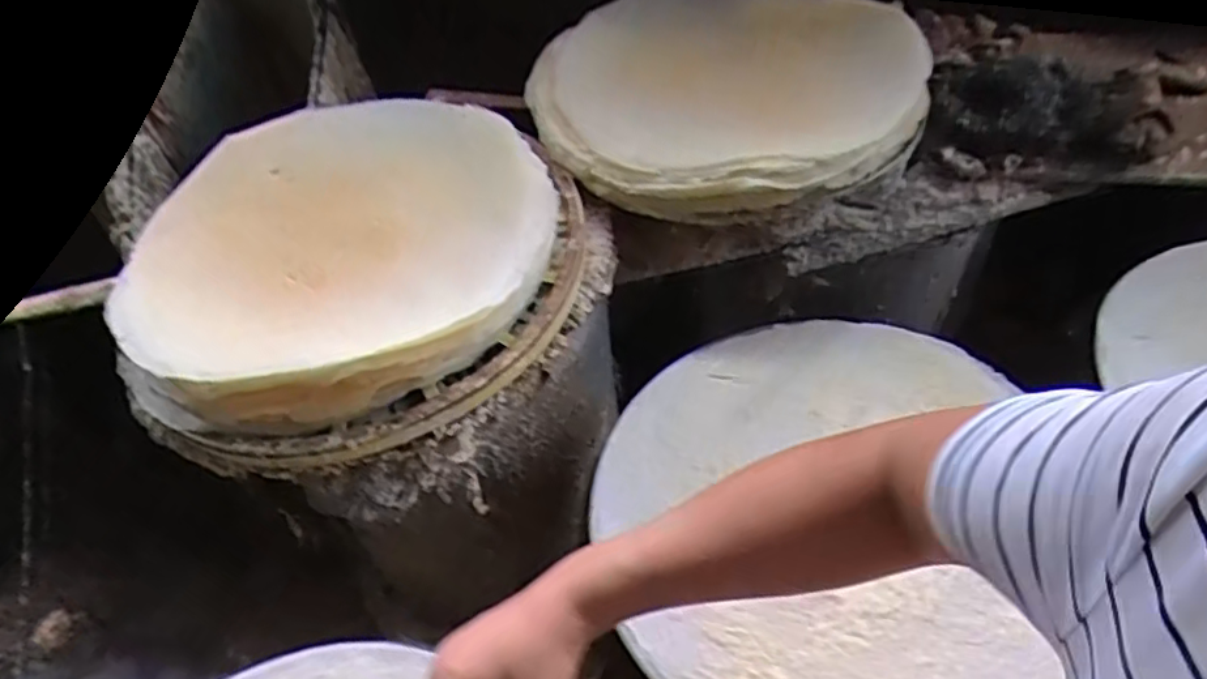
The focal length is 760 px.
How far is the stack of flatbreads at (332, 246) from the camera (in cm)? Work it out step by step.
Edges: (121, 354), (546, 163)
Real span ≈ 39.3 cm
Span in pixels = √((546 − 121)² + (354 − 163)²) = 466 px
Distance = focal length × real span ÷ span in pixels = 760 × 39.3 ÷ 466 = 64.1 cm
